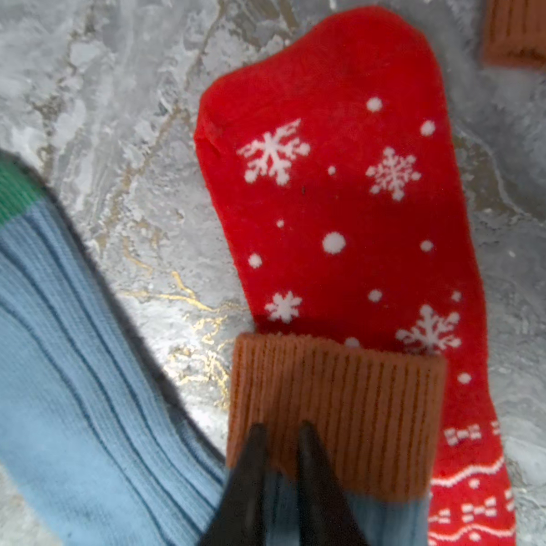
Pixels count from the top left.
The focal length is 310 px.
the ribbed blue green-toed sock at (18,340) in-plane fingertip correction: Left by 4.1 inches; up by 0.5 inches
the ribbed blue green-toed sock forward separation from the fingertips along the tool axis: 1.2 inches
